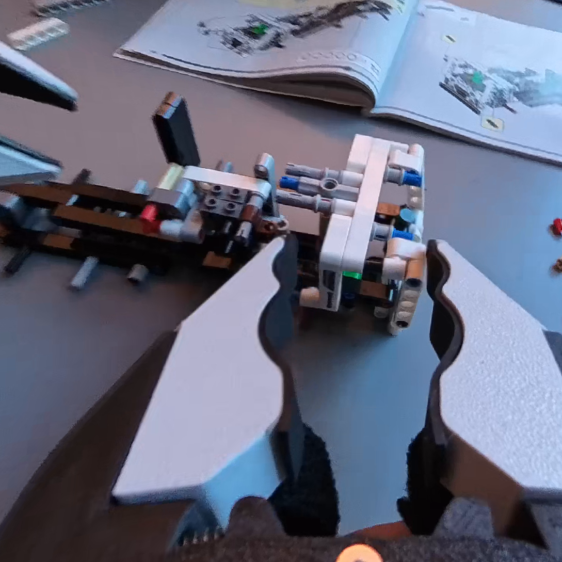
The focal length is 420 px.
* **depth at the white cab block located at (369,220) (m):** 0.15
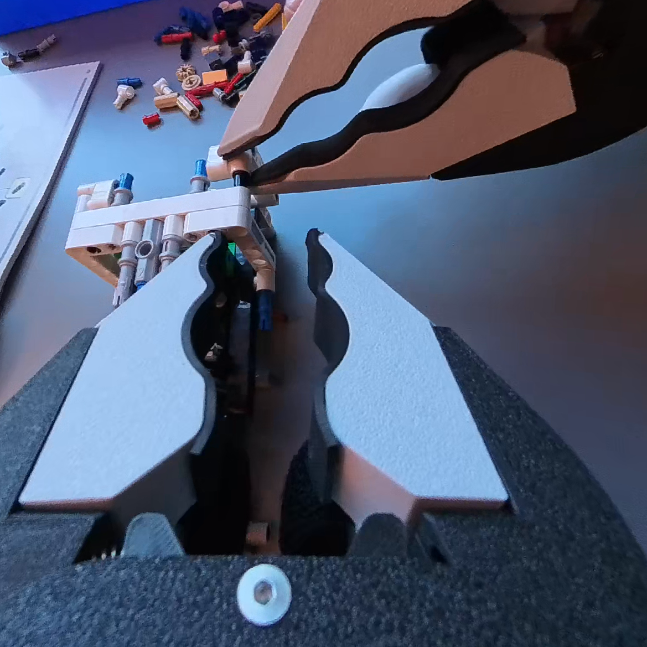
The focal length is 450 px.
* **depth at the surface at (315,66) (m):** 0.12
